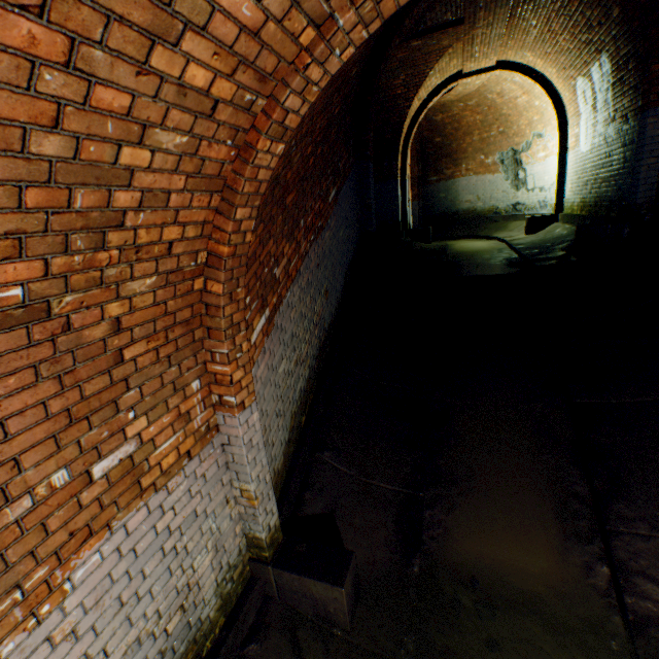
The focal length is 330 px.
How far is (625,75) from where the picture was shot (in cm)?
570

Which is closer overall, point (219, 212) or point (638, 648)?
point (219, 212)

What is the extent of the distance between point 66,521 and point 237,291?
5.11 ft

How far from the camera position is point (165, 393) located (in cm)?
213

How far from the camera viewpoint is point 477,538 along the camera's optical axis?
11.2ft

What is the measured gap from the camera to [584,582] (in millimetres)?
2979

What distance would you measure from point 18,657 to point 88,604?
30 centimetres

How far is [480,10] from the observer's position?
247 inches

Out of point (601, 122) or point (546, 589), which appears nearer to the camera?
point (546, 589)

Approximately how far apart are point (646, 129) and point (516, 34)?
4.61 metres

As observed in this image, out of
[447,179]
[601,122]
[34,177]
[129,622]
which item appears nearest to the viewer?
[34,177]

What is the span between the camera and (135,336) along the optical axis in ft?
6.03

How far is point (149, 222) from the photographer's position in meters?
1.61

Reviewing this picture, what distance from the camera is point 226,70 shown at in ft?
4.46

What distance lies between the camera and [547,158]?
10359 millimetres

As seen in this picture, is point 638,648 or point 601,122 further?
point 601,122

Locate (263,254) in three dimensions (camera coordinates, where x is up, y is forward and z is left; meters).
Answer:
(0.71, 3.13, 0.63)

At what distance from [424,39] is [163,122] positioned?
329 inches

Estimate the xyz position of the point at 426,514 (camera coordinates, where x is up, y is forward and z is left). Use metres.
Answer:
(-2.07, 3.68, -1.09)

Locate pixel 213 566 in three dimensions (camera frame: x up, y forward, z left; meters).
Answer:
(-1.91, 2.65, 0.93)

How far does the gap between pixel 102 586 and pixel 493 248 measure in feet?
33.9

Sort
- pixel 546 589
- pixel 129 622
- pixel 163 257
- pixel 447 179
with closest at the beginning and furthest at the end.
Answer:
pixel 163 257 → pixel 129 622 → pixel 546 589 → pixel 447 179

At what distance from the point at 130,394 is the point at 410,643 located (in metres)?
3.21
